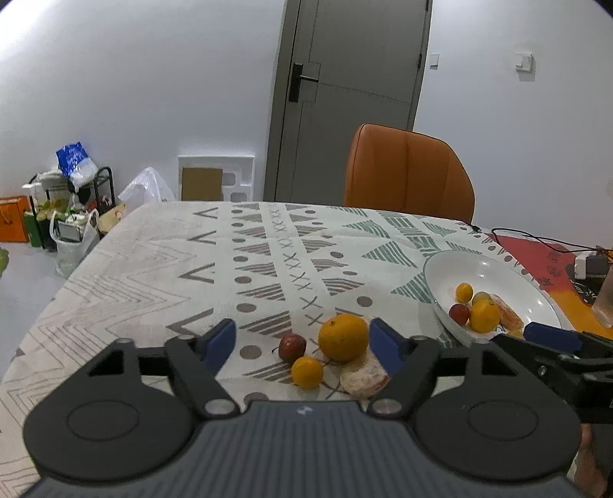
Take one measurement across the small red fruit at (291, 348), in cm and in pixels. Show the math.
True size ≈ 2.6 cm
Edge pixels: (284, 362), (299, 334)
Apparent size = √((299 − 284)² + (362 − 334)²) = 32 px
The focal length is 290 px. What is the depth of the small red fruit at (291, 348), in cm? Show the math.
Depth = focal length × true size / apparent size = 290 × 2.6 / 32 = 23.6 cm
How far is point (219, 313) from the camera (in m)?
0.250
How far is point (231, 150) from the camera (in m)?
1.534
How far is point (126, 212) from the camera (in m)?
1.406
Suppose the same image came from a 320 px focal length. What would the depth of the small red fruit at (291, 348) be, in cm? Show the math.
Depth = focal length × true size / apparent size = 320 × 2.6 / 32 = 26.0 cm
